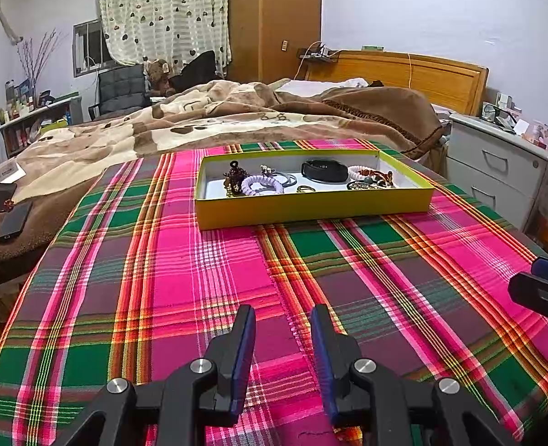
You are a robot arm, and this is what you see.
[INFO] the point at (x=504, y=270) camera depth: 22 centimeters
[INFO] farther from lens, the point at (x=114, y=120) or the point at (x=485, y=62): The point at (x=114, y=120)
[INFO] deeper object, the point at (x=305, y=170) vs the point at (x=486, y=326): The point at (x=305, y=170)
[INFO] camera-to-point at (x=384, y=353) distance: 15 centimeters
